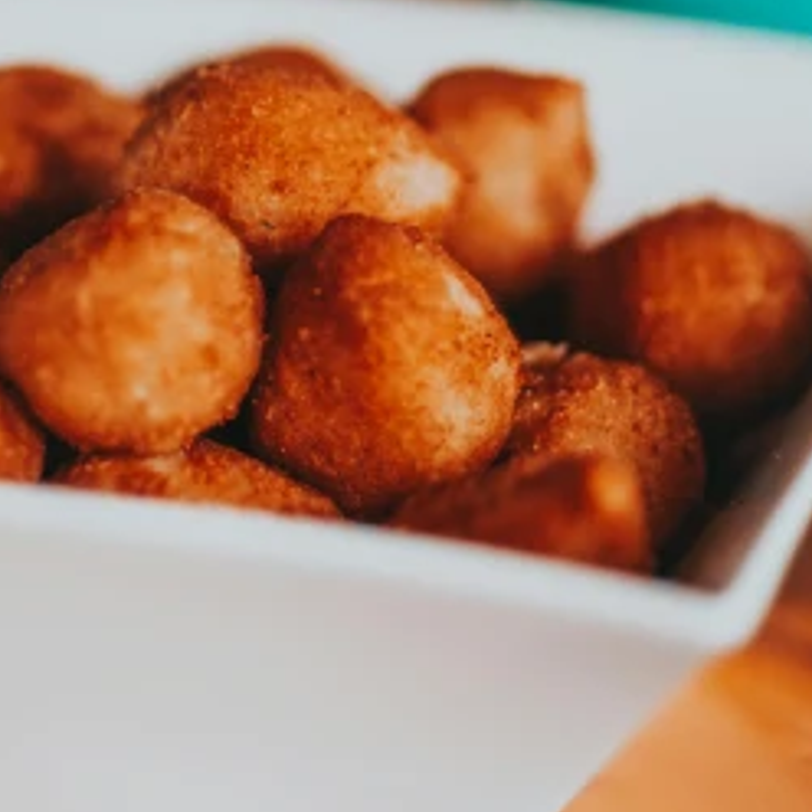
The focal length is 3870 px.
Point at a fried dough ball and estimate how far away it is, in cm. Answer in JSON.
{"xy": [289, 155], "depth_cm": 40.6}
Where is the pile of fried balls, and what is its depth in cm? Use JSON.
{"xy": [276, 312], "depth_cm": 39.2}
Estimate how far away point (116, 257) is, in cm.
37.8
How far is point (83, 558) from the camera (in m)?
0.350
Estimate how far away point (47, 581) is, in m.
0.354
